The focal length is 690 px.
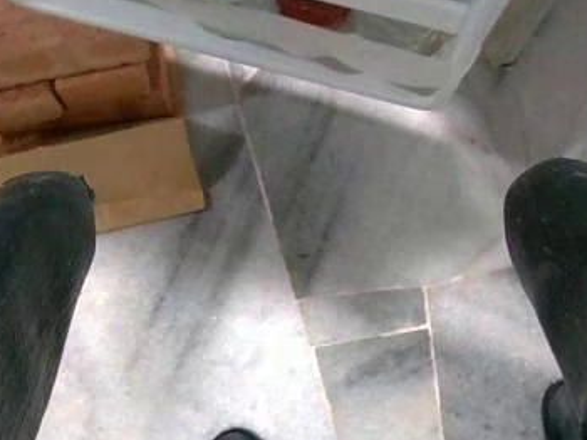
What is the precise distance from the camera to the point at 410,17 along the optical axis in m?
0.372

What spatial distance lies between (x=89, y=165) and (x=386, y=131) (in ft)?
1.053

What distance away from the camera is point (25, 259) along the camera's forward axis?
0.240ft

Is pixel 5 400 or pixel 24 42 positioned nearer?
pixel 5 400

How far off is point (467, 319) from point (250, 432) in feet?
0.798

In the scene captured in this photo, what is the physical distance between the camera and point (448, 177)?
29.30 inches

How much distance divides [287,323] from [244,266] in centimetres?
7.5

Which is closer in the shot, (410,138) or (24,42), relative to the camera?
(24,42)

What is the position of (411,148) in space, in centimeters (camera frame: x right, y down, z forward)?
(12.9, -7.9, 75.2)

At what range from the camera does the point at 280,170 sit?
29.62 inches

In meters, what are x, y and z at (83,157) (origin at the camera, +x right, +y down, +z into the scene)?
(-0.215, -0.064, 0.688)

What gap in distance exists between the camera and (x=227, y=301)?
0.721m

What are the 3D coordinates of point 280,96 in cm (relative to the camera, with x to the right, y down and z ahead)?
(-1.5, -14.0, 77.1)

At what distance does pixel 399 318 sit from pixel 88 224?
635 millimetres

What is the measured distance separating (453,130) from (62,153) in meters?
0.418

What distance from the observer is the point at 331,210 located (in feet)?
2.427

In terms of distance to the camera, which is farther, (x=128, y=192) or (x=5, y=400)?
(x=128, y=192)

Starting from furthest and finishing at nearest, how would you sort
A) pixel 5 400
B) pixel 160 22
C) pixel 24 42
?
pixel 24 42, pixel 160 22, pixel 5 400

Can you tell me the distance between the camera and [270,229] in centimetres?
73.7

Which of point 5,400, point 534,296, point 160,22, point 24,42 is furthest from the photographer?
point 24,42

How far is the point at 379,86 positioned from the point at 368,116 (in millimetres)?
313

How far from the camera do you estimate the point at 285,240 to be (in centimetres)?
73.4

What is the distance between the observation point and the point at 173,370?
70.6cm
